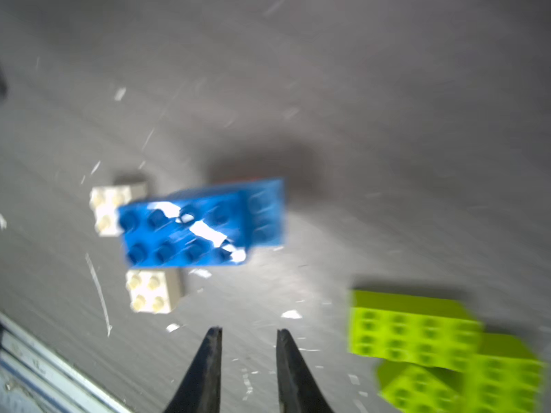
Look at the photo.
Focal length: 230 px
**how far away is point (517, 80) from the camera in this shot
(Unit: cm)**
12 centimetres.

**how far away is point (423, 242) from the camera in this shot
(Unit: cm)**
15 centimetres.

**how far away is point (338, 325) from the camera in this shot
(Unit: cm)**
17 centimetres.

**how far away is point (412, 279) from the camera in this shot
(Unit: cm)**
15 centimetres.

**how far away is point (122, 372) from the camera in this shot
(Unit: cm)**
22 centimetres.

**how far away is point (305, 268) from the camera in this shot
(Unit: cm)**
16 centimetres.

